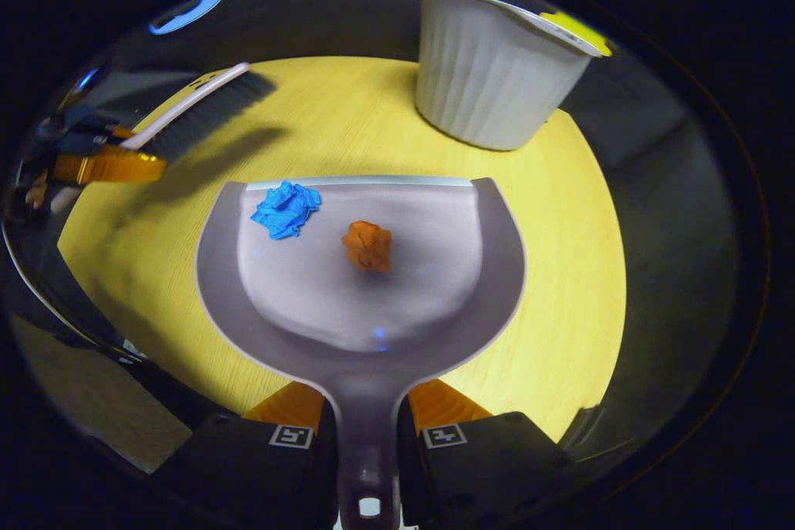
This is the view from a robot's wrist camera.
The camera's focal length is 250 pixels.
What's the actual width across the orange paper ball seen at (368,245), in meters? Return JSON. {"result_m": 0.033}
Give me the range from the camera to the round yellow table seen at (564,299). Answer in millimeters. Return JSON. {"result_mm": 196}
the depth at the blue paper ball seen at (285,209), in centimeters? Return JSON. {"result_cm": 17.4}
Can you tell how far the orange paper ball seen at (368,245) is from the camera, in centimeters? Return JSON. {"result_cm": 17.2}
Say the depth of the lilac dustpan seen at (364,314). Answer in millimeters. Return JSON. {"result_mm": 162}
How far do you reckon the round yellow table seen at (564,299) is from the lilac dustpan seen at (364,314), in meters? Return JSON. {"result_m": 0.216}
